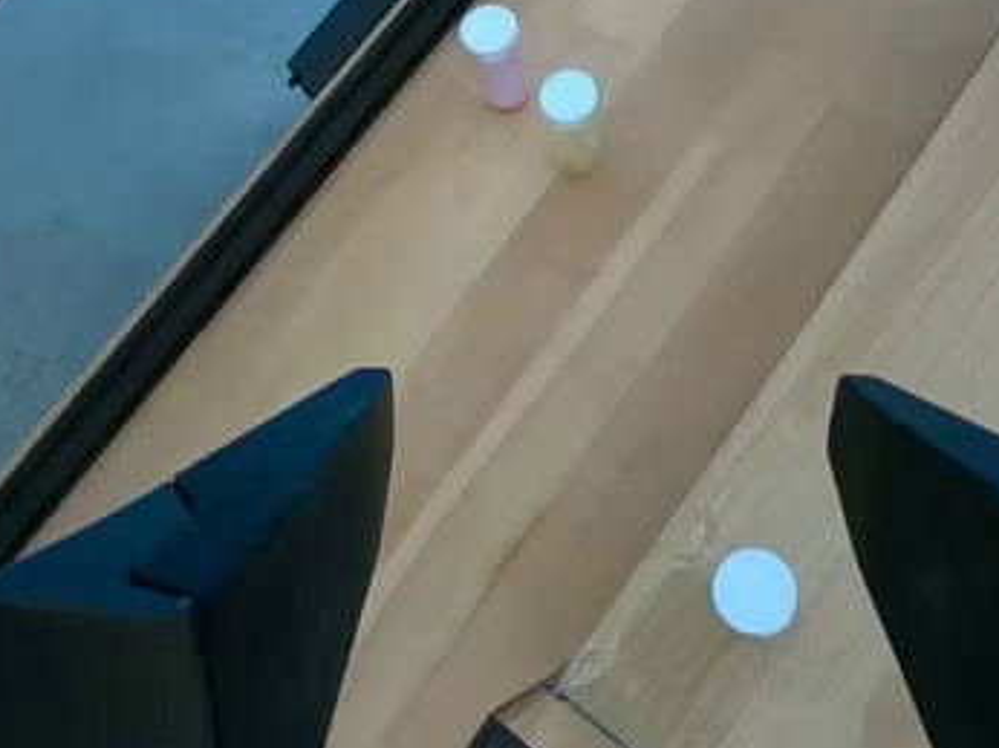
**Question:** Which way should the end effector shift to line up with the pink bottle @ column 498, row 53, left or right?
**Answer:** left

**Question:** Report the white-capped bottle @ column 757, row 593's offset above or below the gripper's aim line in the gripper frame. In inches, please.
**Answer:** 6 in down

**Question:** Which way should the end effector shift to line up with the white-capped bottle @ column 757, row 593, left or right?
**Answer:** right

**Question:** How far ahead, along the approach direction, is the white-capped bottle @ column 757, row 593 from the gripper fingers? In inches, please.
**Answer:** 6 in

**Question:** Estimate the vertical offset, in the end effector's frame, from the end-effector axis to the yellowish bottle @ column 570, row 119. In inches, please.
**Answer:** 1 in down

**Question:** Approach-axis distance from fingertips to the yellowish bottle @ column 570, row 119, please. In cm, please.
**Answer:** 32 cm

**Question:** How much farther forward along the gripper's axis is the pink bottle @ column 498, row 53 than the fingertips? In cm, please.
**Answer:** 35 cm

